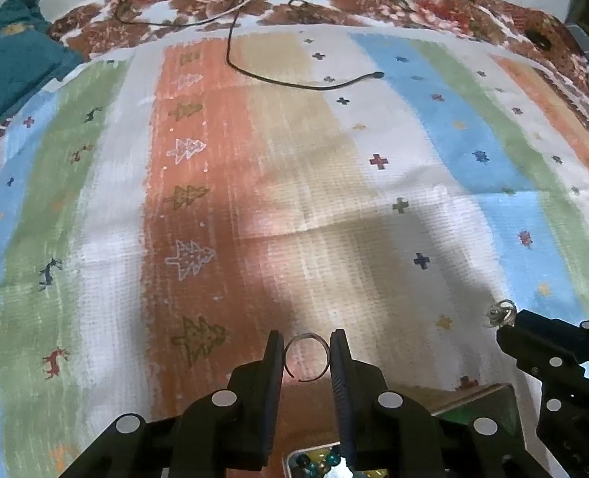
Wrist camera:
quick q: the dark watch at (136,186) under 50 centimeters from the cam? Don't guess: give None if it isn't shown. None
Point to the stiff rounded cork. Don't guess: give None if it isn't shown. None
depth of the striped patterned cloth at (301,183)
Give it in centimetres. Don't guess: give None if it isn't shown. 28.6 centimeters
